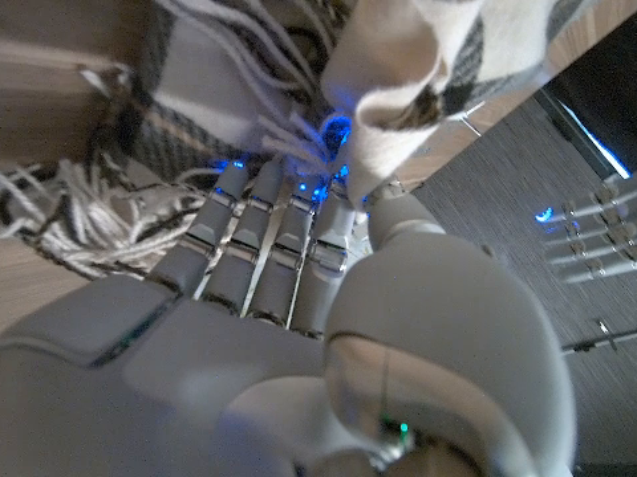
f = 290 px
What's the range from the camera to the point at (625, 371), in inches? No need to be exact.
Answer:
59 in, roughly.
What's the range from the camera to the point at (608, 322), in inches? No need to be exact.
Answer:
59 in, roughly.
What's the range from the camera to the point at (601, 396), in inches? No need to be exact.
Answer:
62 in, roughly.
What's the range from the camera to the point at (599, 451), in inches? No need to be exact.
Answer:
64 in, roughly.
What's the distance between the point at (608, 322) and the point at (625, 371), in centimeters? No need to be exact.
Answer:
I get 23 cm.
